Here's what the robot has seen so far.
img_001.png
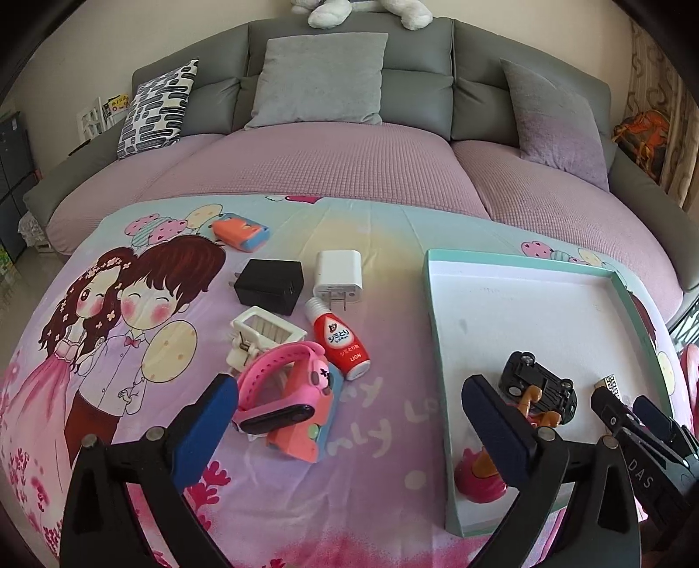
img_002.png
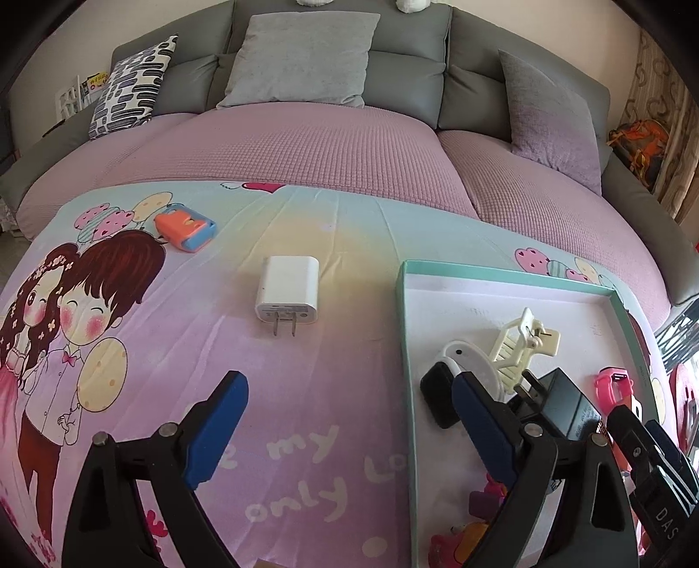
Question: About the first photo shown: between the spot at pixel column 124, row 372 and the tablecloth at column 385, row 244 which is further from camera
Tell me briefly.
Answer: I think the tablecloth at column 385, row 244.

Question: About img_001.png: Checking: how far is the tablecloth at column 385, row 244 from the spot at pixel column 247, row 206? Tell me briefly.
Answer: Estimated: 203 mm.

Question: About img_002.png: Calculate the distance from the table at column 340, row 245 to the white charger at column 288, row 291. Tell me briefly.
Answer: I'd say 81 mm.

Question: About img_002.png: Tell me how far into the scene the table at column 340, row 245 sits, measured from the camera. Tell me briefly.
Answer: It's roughly 235 mm from the lens.

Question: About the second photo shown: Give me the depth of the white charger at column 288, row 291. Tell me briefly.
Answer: Maybe 175 mm.

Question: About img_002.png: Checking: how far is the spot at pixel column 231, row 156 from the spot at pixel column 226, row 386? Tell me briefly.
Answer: Close to 392 mm.

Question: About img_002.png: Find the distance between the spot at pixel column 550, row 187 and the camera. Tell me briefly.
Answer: The spot at pixel column 550, row 187 sits about 421 mm away.

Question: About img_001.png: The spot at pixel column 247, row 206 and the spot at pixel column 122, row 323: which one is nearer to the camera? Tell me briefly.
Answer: Looks like the spot at pixel column 122, row 323.

